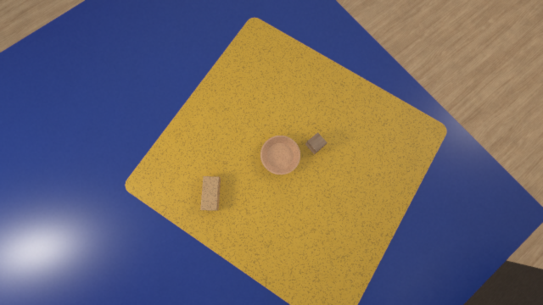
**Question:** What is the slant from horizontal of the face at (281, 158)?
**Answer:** about 0 deg

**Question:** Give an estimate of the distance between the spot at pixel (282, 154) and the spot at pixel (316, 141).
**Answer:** about 2.4 inches

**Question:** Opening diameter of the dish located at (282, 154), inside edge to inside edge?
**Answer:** about 2.4 inches

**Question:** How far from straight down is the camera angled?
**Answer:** about 11 deg

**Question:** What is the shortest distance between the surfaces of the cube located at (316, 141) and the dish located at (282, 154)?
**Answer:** about 0.6 inches

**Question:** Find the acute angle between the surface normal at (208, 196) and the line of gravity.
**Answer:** about 0 deg

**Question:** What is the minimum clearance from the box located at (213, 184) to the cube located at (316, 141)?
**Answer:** about 6.0 inches

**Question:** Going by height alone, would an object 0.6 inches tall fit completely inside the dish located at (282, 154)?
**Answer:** no

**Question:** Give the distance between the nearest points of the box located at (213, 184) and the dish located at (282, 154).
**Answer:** about 2.8 inches

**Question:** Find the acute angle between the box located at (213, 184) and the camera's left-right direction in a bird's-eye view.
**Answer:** about 88 deg

